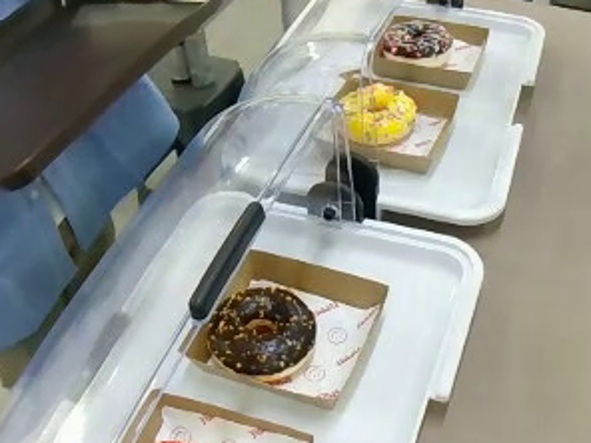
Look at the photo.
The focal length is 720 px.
Prompt: How far is the surface at (560,182) away from the surface at (338,400)?
Response: 37.9 cm.

Prompt: The surface at (232,26) or the surface at (452,14), which one's closer?
Response: The surface at (452,14).

Prompt: Which of these two is further from the camera: the surface at (244,360), the surface at (560,182)?
Response: The surface at (560,182).

Prompt: What depth does the camera see the surface at (332,322) at?
Response: 63.4 cm.

Prompt: Find the depth of the surface at (338,400).
Response: 56.6 cm.

Prompt: The surface at (212,416) and the surface at (244,360): distance?
Response: 5.3 cm.

